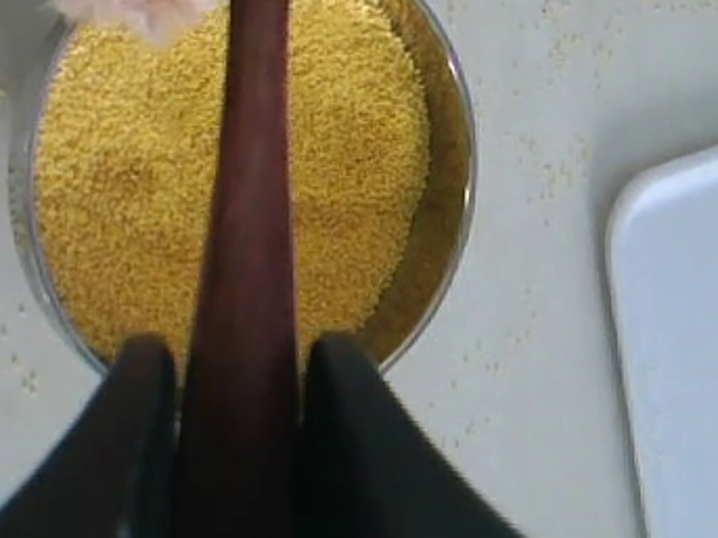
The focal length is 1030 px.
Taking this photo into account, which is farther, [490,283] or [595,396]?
[595,396]

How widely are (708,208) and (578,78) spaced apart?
0.095m

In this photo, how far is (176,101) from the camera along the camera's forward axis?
0.289 metres

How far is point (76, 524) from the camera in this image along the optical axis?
0.260 feet

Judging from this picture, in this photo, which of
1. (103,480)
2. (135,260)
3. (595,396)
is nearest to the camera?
(103,480)

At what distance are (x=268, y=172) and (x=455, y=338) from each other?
0.303 meters

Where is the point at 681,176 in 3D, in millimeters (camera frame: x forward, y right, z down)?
(459, 136, -40)

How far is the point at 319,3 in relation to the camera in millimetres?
297

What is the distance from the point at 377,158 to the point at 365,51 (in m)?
0.034

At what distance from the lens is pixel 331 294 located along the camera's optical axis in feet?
1.052

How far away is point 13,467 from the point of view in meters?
0.319

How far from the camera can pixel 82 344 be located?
0.848ft

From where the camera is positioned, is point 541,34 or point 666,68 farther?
point 666,68

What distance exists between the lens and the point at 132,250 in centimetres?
28.3

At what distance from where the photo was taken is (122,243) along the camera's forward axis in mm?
280

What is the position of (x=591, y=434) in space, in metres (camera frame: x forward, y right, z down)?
(0.455, 0.094, 0.067)

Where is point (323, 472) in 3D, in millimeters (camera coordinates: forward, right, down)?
(98, -3, 18)

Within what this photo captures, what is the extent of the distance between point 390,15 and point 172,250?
0.318 feet

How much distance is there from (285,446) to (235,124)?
3.4cm

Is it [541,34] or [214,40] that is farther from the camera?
[541,34]

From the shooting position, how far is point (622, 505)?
0.469 meters

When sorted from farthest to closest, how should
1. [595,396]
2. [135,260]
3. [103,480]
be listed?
1. [595,396]
2. [135,260]
3. [103,480]

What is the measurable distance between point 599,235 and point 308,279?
172 mm
